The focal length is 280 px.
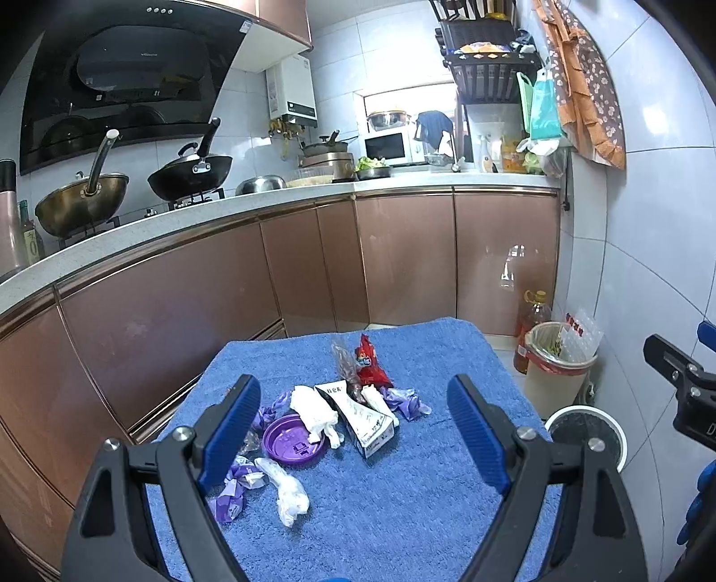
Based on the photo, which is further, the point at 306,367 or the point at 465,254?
the point at 465,254

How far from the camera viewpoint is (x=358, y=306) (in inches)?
51.52

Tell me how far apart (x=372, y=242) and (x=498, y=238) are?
1.851 feet

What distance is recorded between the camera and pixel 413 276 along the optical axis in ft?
4.055

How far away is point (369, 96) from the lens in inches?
60.27

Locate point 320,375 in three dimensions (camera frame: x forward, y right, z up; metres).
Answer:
(0.481, -0.062, -0.134)

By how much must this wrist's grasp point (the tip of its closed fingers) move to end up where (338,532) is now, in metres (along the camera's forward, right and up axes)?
(0.080, -0.017, -0.206)

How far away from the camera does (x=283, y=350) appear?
0.574 m

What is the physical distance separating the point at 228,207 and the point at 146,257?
9.78 inches

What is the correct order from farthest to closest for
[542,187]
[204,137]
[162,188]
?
[542,187]
[162,188]
[204,137]

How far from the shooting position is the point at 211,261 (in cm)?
59.8

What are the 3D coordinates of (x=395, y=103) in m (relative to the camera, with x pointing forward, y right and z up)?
(1.487, 0.271, 1.327)

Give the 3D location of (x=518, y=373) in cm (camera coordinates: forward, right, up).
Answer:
(100.2, 70.0, -31.1)

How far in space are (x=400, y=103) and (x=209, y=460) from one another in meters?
1.990

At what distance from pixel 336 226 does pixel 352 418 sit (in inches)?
35.31

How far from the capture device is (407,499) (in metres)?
0.241

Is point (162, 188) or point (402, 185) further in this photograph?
point (402, 185)

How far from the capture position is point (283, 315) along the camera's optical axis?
33.62 inches

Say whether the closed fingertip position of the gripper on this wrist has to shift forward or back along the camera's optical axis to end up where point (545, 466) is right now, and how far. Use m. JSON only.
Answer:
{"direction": "back", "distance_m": 0.077}

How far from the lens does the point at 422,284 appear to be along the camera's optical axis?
123.0cm

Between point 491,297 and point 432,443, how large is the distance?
95.2 centimetres

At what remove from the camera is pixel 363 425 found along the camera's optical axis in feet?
1.016

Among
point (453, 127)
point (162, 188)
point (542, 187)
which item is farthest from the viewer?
point (453, 127)

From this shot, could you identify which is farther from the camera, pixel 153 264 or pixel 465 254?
pixel 465 254

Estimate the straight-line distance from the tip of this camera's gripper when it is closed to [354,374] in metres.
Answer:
0.288

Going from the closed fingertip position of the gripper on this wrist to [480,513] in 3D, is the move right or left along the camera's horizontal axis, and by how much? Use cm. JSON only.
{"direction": "right", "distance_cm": 13.2}

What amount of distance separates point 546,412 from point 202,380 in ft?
3.407
